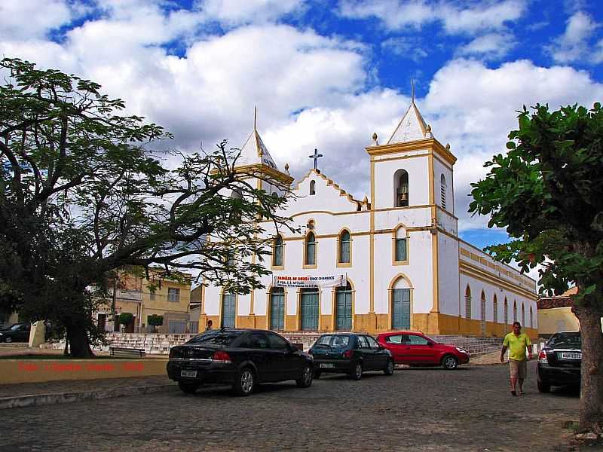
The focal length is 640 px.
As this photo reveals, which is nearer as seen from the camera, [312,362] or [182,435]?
[182,435]

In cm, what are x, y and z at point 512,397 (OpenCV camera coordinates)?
(465, 378, 1414)

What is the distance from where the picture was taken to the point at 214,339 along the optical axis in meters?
13.9

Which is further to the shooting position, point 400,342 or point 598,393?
point 400,342

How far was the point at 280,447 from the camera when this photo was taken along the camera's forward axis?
7988 mm

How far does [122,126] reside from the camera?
17.1m

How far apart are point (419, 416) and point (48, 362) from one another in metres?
8.51

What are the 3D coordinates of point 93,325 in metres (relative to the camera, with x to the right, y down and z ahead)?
(-6.17, 2.95, 19.09)

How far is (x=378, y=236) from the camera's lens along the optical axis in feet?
120

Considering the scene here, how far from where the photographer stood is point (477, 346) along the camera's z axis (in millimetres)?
33906

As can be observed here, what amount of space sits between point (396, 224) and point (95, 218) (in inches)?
841

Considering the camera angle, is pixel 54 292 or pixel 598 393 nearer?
pixel 598 393

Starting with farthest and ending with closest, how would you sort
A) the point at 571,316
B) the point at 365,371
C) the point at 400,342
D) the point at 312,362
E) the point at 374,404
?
the point at 571,316 → the point at 400,342 → the point at 365,371 → the point at 312,362 → the point at 374,404

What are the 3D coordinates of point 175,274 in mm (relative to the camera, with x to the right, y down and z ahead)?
(-4156, 1600, 21141)

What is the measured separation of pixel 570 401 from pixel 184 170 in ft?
37.9

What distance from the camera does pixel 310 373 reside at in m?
16.0

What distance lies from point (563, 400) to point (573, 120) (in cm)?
753

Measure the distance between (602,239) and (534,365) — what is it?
1932 cm

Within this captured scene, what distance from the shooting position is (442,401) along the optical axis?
43.8 feet

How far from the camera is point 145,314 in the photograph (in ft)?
182

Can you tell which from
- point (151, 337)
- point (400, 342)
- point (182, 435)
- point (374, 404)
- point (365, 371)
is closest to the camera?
point (182, 435)

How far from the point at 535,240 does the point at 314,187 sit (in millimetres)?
30415

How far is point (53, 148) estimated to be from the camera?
16.6m
